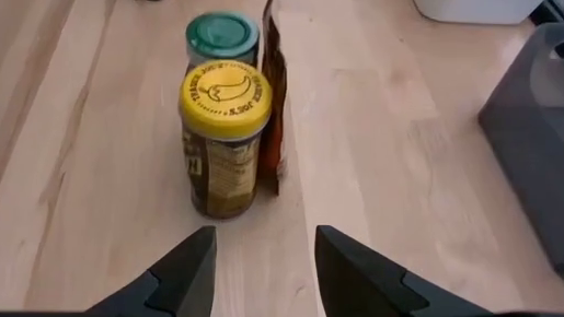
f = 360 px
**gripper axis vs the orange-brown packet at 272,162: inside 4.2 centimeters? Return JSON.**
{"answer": true}

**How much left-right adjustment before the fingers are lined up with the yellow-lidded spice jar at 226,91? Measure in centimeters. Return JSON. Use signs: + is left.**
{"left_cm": 1.4}

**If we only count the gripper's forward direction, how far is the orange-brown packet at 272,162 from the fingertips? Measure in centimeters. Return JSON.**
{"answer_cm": 11.9}

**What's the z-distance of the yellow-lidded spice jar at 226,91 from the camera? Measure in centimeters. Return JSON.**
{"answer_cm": 18.1}

